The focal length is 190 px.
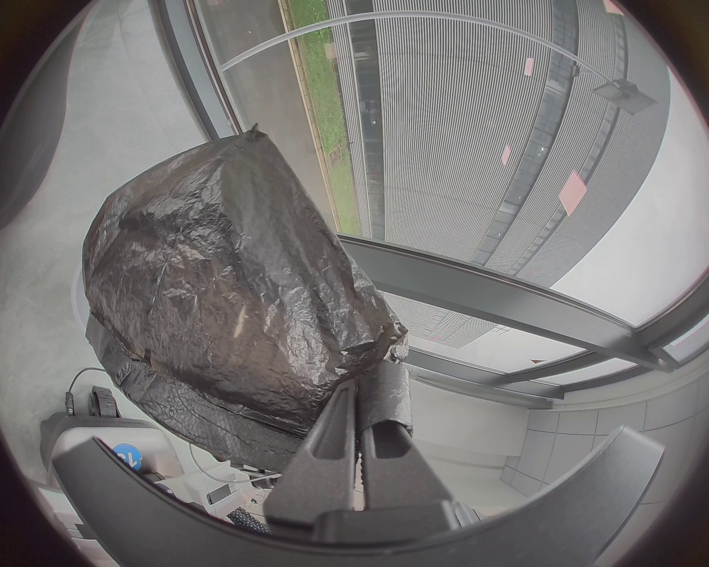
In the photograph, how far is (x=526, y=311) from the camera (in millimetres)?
574

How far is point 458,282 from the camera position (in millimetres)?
650

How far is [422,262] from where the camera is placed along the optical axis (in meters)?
0.694

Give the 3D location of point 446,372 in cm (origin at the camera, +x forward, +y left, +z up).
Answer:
(195.4, -105.3, -101.1)

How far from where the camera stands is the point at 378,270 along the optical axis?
0.686m

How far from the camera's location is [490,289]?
62.9 centimetres

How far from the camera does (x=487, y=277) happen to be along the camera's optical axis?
65.1 centimetres

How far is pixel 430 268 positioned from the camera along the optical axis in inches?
26.82

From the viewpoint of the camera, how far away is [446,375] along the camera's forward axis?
1958 mm

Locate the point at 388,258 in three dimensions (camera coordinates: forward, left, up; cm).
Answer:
(70.6, -12.8, 9.7)

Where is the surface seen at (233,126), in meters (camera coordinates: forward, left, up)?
(0.428, 0.375, 0.492)
